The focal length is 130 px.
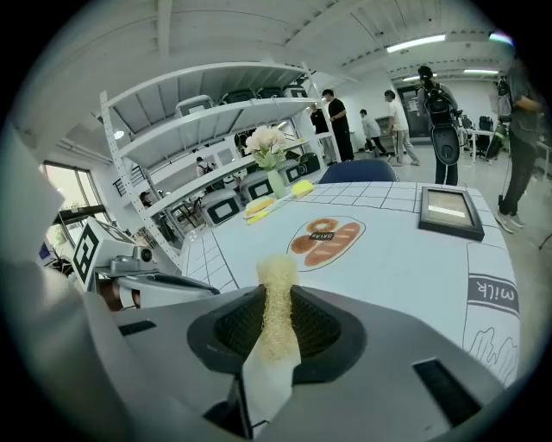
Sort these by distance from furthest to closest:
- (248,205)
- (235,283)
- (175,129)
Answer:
(175,129) > (248,205) > (235,283)

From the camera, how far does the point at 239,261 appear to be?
276 millimetres

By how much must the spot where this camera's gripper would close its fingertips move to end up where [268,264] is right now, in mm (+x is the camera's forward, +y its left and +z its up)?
(6, 2, 16)

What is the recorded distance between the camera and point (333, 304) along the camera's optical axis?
0.070 meters

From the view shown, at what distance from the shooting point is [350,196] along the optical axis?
0.332m

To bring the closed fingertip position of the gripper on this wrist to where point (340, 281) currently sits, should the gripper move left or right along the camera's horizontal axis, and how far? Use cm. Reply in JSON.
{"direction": "right", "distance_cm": 8.6}

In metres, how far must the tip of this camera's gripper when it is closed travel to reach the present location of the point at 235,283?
0.147

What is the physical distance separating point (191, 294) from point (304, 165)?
1643 millimetres

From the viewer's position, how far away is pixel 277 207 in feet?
1.545

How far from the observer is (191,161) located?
3.933 meters

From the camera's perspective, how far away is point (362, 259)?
162 mm

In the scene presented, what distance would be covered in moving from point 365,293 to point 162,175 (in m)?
5.676

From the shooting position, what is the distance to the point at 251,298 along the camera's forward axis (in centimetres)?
8.3

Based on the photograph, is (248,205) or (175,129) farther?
(175,129)

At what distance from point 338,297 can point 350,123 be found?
17.805 ft

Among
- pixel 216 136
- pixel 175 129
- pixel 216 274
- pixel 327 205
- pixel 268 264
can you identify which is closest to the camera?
pixel 268 264

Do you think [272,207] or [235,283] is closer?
[235,283]

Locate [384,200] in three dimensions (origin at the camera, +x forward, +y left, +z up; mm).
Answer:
(250, -243, 51)

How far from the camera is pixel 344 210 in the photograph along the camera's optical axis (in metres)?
0.287

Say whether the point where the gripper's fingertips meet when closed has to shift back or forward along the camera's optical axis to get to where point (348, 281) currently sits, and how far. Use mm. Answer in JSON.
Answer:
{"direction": "forward", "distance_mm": 38}

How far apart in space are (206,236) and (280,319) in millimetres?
525

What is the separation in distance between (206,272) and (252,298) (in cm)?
26.4

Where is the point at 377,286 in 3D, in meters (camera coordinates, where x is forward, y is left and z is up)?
(0.122, -0.115, -0.074)

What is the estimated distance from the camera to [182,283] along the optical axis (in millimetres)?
112

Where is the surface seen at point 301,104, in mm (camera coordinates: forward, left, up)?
(1137, -250, 1306)

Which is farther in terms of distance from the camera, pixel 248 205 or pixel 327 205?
pixel 248 205

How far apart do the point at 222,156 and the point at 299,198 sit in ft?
17.282
